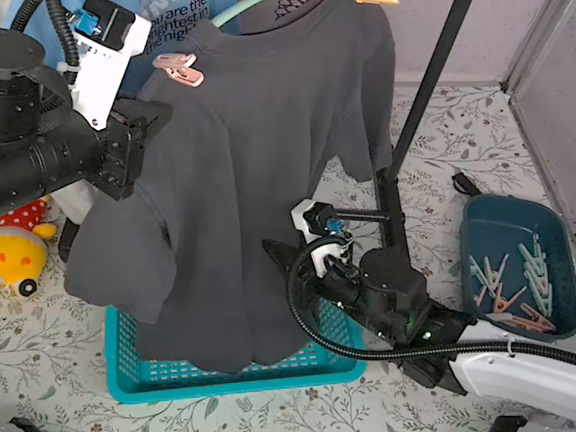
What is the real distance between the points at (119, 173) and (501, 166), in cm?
91.5
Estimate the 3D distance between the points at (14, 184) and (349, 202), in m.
0.777
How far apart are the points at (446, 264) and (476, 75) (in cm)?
51.5
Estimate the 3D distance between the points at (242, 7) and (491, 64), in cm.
92.4
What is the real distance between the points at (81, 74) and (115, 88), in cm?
2.8
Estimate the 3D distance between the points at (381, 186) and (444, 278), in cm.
19.0
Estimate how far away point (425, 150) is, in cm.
113.5
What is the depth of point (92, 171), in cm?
43.6
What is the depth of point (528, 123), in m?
1.241
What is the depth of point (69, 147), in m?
0.408
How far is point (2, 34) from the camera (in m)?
0.356
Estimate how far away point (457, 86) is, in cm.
124.8
